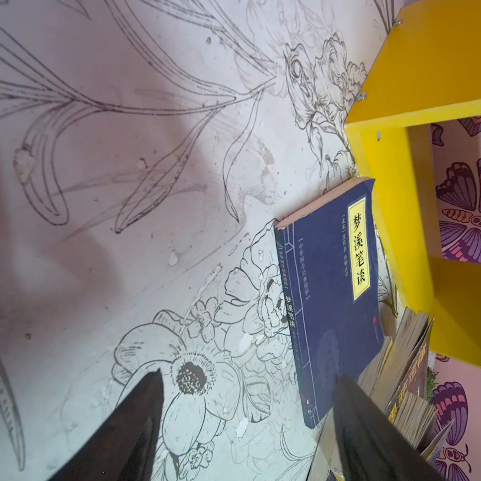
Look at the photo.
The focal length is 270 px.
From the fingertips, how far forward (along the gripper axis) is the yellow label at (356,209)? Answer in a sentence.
Only counting the approach direction, the yellow label at (356,209) is forward of the fingertip plane by 17.0 cm.
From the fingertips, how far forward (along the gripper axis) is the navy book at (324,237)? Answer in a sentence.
Only counting the approach direction, the navy book at (324,237) is forward of the fingertip plane by 13.4 cm.
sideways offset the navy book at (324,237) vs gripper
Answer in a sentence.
I need to move sideways to line up with the navy book at (324,237), and the move is 6.6 cm to the right.
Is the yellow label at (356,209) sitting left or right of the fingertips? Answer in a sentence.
To line up with the yellow label at (356,209), the gripper must shift right.
